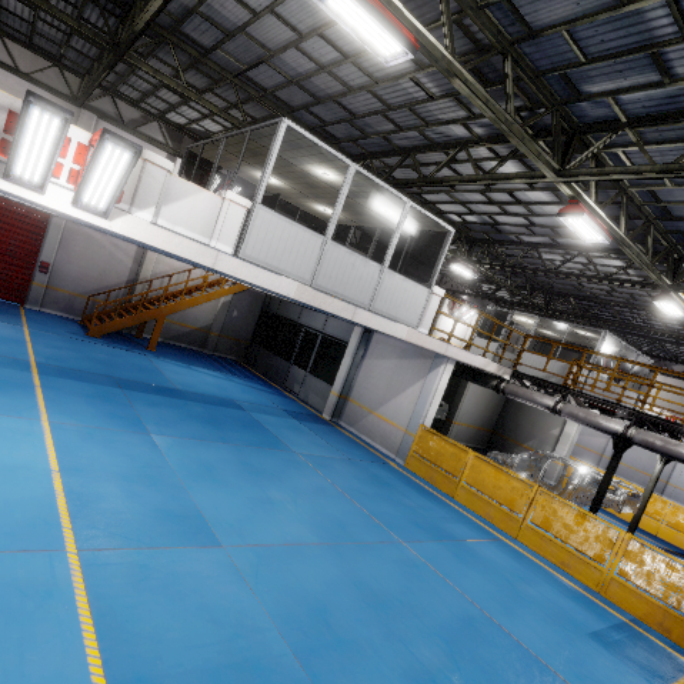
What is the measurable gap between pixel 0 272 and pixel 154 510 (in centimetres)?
1529

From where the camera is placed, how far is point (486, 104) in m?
8.34

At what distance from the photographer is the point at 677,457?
41.4ft

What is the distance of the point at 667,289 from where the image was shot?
1510cm

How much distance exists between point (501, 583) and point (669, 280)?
11.1m

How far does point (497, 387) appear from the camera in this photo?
16585 mm

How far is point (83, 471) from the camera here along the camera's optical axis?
6899 millimetres

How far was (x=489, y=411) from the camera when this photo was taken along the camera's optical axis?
24214mm

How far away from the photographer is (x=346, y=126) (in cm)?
1386

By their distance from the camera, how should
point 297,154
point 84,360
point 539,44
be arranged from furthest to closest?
1. point 84,360
2. point 297,154
3. point 539,44

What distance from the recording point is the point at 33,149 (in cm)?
654

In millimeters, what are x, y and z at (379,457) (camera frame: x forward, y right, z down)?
(14841, 1123, 3767)

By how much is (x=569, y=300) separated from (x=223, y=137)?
22.0 metres

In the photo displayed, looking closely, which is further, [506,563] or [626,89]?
[506,563]

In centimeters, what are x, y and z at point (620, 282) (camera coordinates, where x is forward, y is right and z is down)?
(1621, 912, -195)

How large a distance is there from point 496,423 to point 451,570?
1724 cm

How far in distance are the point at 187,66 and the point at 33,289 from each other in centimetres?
1057

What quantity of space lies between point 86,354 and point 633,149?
15.2 meters

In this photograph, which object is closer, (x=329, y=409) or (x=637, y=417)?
(x=637, y=417)

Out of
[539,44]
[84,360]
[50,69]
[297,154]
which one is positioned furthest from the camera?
[50,69]

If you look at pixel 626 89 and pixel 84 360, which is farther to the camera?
pixel 84 360

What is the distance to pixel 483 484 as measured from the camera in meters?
12.9

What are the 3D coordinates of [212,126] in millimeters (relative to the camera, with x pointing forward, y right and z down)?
(17746, -5170, -8412)
